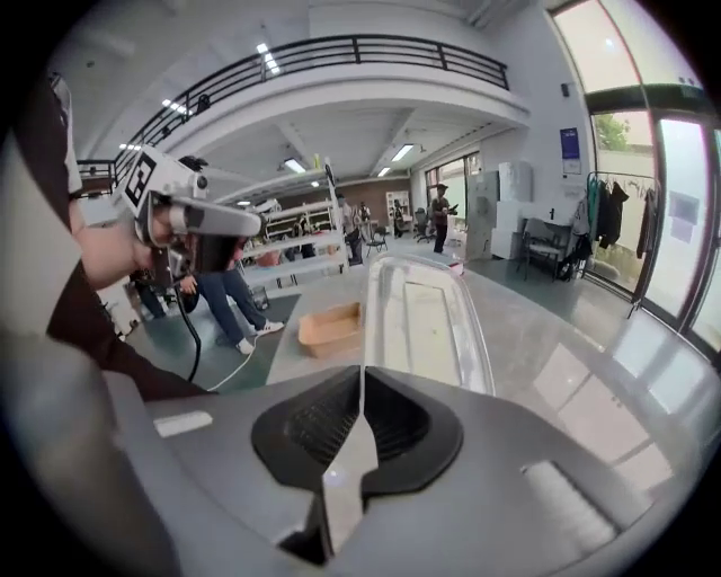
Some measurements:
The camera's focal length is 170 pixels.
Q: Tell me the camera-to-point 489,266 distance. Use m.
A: 2.42
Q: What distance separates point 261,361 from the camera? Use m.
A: 1.31
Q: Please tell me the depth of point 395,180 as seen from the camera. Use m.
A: 5.16
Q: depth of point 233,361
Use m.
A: 1.31
